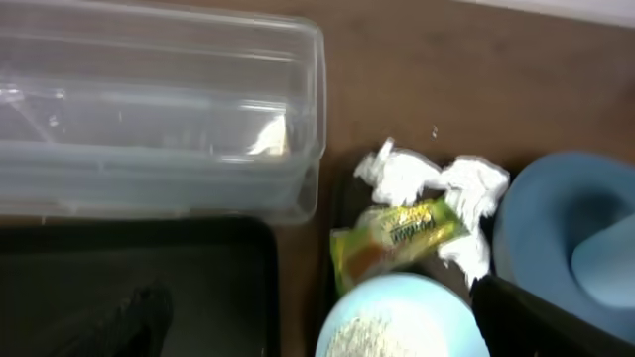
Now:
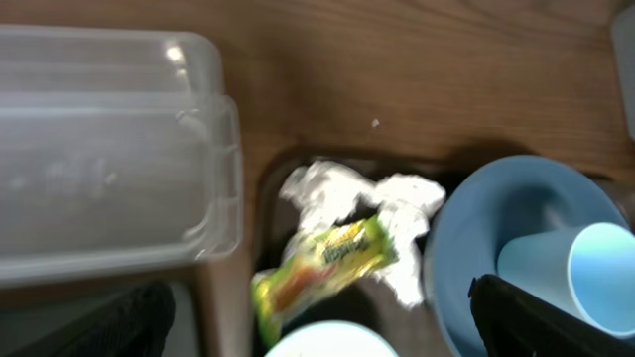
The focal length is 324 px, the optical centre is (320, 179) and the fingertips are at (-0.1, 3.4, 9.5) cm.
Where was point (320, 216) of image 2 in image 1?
[390, 194]
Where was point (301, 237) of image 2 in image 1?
[372, 213]
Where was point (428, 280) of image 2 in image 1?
[499, 266]
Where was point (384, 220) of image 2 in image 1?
[451, 200]
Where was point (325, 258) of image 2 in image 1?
[395, 236]
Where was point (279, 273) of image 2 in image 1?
[352, 238]
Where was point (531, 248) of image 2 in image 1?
[603, 241]
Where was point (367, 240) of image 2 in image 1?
[435, 220]
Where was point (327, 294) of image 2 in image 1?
[399, 264]
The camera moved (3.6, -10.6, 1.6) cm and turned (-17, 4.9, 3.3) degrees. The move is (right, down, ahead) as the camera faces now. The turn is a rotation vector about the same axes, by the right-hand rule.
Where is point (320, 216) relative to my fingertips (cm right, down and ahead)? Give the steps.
Same point in image 1: (390, 194)
Lens distortion: small
With the camera's turn undone = (390, 194) rotated by (17, -4.9, -3.3) degrees = (361, 93)
Parallax in y = 93 - 216 = -123 px
Pixels from centre = 93 - 179 = -86 px
Depth = (focal length · move down - pixels from centre · move ahead) / parallax = (324 · (-10.6) - (-86) · 1.6) / (-123) = (-3434.4 - (-137.6)) / (-123) = -3296.8 / (-123) = 26.8 cm
Right of the camera = (x - centre x) · depth / focal length = (320 - 320) · 26.8 / 324 = 0.0 cm
Down from the camera = (y - centre y) · depth / focal length = (216 - 179) · 26.8 / 324 = 3.1 cm
From the fingertips = (right, down, depth) - fingertips = (0.0, 3.1, 26.8) - (-0.1, 3.4, 9.5) = (0.1, -0.3, 17.3) cm
If I closed now, would that point be between the fingertips? no
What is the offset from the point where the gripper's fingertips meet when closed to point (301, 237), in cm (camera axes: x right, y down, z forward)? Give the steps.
Same point in image 1: (372, 213)
Lens distortion: small
With the camera's turn undone = (372, 213) rotated by (17, -4.9, -3.3) degrees = (343, 114)
Parallax in y = 114 - 237 = -123 px
Pixels from centre = 114 - 179 = -65 px
Depth = (focal length · move down - pixels from centre · move ahead) / parallax = (324 · (-10.6) - (-65) · 1.6) / (-123) = (-3434.4 - (-104)) / (-123) = -3330.4 / (-123) = 27.1 cm
Right of the camera = (x - centre x) · depth / focal length = (301 - 320) · 27.1 / 324 = -1.6 cm
Down from the camera = (y - centre y) · depth / focal length = (237 - 179) · 27.1 / 324 = 4.9 cm
From the fingertips = (right, down, depth) - fingertips = (-1.6, 4.9, 27.1) - (-0.1, 3.4, 9.5) = (-1.5, 1.5, 17.6) cm
If I closed now, would that point be between the fingertips? no
